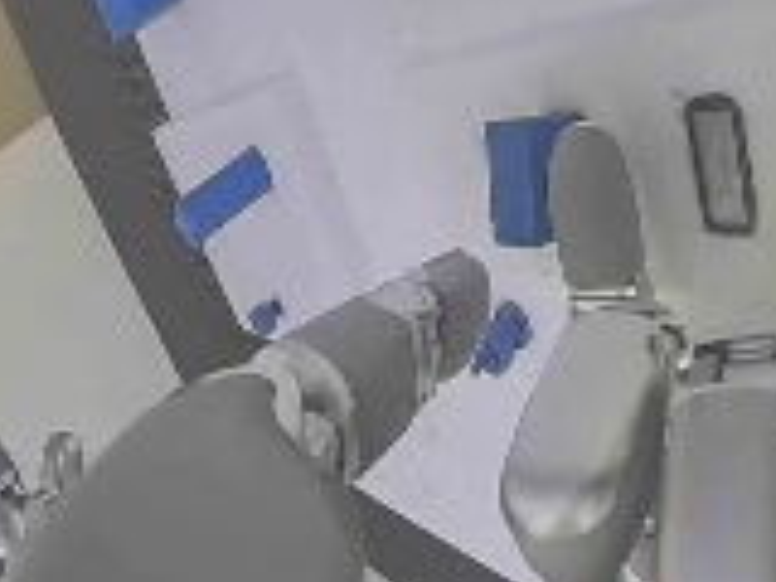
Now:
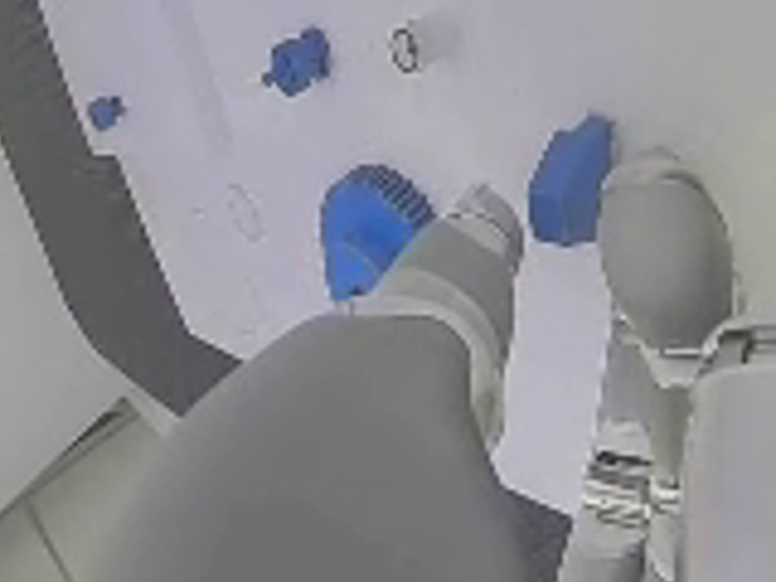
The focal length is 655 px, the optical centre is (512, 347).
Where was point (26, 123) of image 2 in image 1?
[155, 269]
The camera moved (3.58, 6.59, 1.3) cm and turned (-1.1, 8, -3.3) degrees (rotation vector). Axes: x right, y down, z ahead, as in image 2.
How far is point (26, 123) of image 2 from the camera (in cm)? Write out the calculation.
In image 1: (155, 269)
Lens distortion: too large to triangulate
Depth ≈ 43.7 cm
